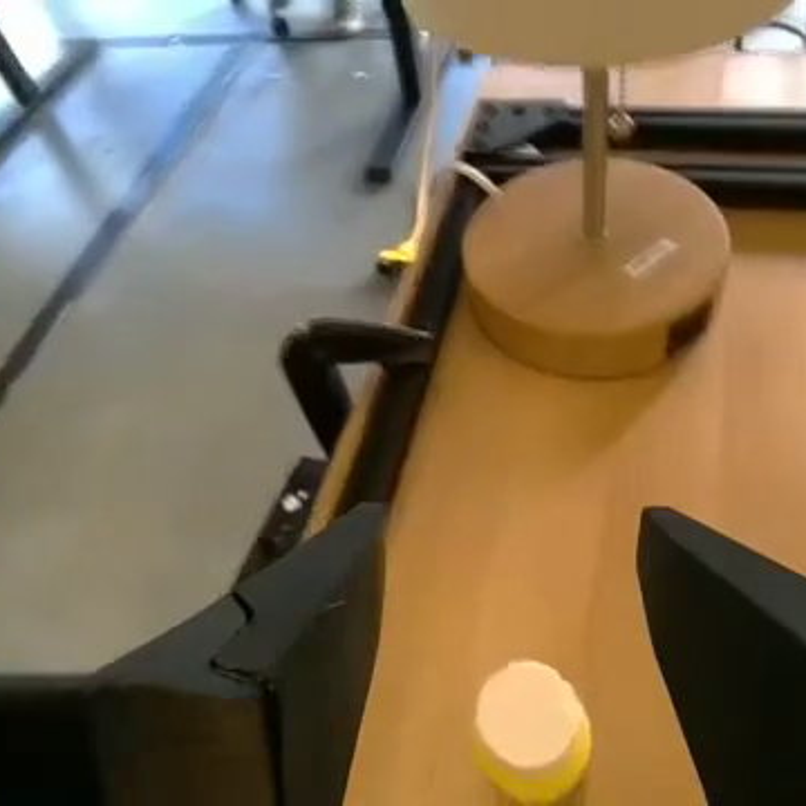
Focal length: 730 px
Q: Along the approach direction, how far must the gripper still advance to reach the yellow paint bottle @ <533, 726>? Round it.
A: 5 cm.
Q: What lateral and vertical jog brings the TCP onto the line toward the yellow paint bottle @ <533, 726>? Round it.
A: 1 cm to the right and 8 cm down.
